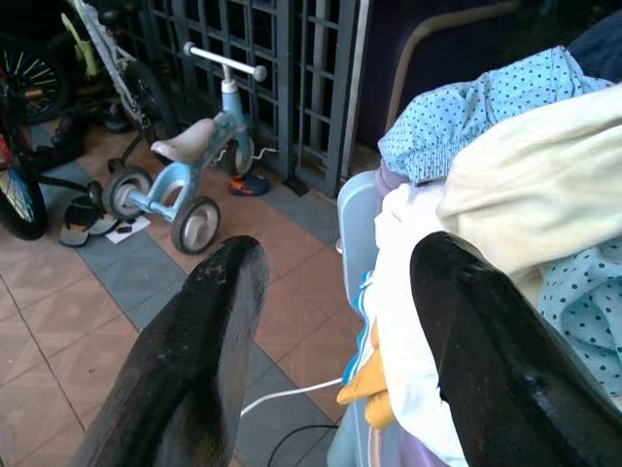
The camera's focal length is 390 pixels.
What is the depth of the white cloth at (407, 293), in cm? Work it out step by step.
True size ≈ 17.5 cm
Edges: (398, 188), (420, 439)
Size in pixels = √((420 - 398)² + (439 - 188)²) = 252 px
Depth = focal length · true size / size in pixels = 390 · 17.5 / 252 = 27.1 cm
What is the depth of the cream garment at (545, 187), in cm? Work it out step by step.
True size ≈ 7.2 cm
Edges: (515, 117), (573, 252)
Size in pixels = √((573 - 515)² + (252 - 117)²) = 147 px
Depth = focal length · true size / size in pixels = 390 · 7.2 / 147 = 19.1 cm
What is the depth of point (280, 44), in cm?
114.8
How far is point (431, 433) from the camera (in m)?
0.231
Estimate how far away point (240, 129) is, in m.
1.279
